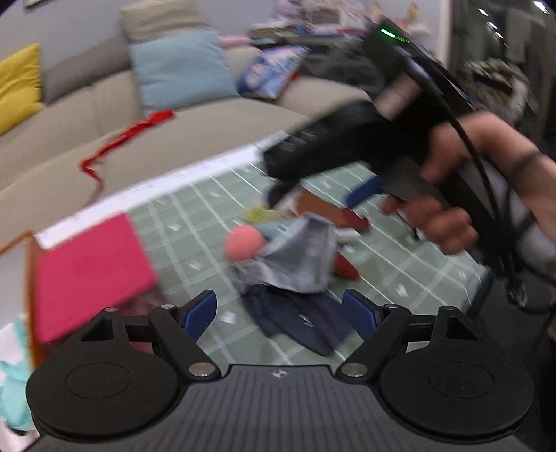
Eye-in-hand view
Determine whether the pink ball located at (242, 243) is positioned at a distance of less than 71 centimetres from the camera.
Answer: yep
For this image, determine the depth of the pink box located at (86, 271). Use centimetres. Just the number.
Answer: 16.9
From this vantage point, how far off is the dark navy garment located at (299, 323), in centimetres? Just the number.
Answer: 26.1
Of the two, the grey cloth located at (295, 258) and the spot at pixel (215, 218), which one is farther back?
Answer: spot at pixel (215, 218)
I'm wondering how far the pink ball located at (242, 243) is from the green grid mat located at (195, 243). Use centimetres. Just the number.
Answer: 9.6
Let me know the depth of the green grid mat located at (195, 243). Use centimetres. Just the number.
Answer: 36.3
